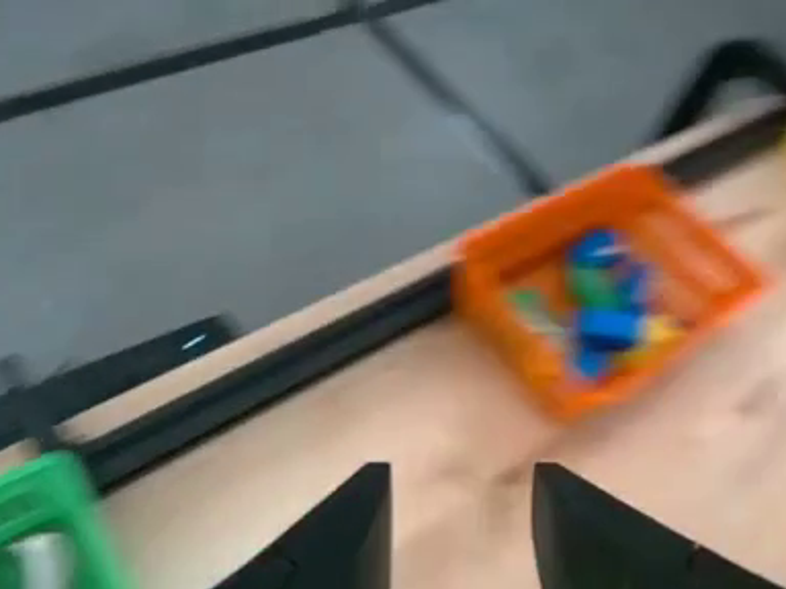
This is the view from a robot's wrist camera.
Distance from the claw tips to the orange bin at 617,287 is estimated at 0.33m.
